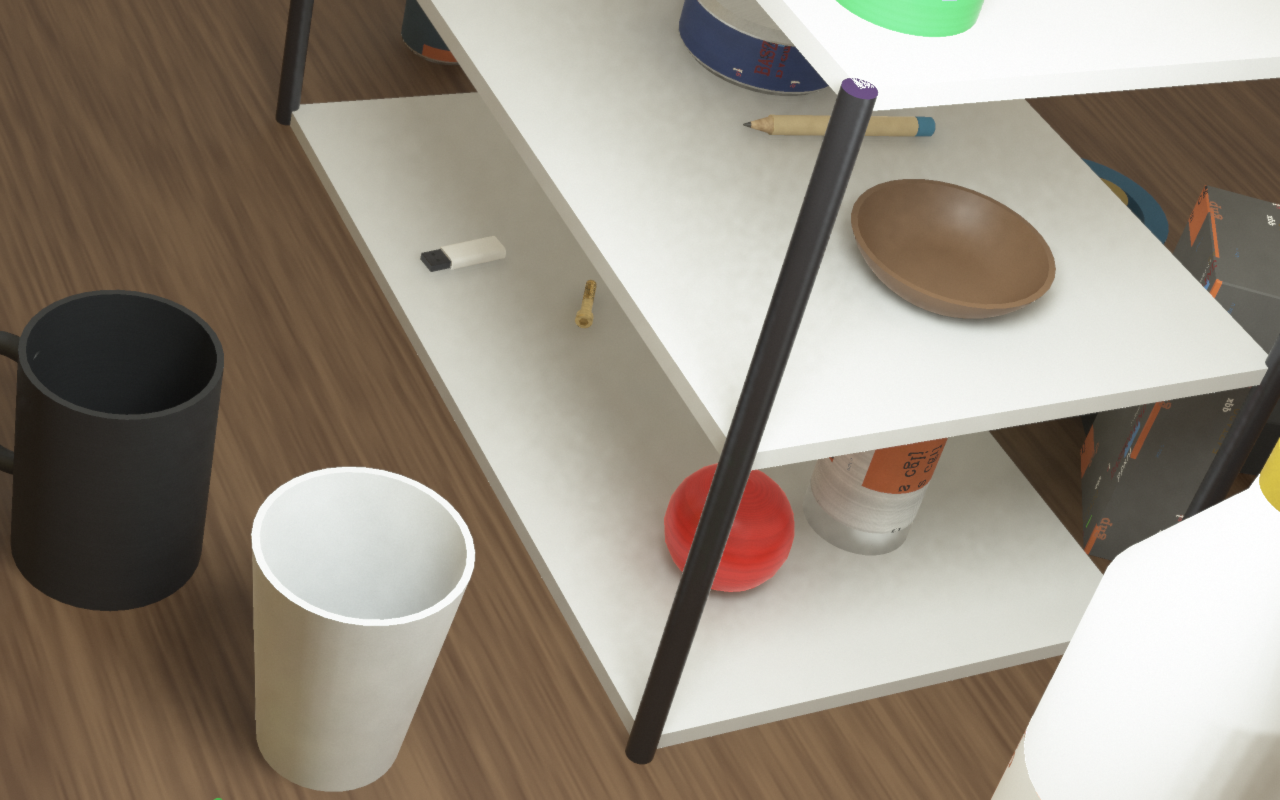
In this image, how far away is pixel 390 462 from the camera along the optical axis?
3.372 feet

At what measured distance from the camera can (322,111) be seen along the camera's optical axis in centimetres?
122.5

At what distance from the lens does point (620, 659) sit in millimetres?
949

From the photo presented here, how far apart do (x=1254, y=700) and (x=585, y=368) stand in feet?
1.617

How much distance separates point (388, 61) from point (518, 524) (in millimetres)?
405

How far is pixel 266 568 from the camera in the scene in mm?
801

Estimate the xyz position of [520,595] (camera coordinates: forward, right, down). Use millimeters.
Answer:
(979, -55, 90)

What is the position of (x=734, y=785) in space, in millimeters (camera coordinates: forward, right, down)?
(920, 41, 167)

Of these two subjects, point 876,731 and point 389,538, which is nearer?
point 389,538

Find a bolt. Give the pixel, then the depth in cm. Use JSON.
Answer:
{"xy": [586, 306], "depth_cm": 112.7}

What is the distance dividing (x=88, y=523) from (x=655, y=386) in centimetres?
32.6

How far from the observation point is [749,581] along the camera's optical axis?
0.973 metres

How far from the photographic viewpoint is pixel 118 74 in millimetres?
1226

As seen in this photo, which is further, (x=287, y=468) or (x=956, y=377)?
(x=287, y=468)

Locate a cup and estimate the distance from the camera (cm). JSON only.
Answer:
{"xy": [339, 665], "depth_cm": 80.8}

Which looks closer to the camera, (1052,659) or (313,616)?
(313,616)

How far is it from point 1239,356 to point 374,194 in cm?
48.3

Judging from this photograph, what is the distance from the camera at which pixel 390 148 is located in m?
1.212

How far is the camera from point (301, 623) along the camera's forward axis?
797mm
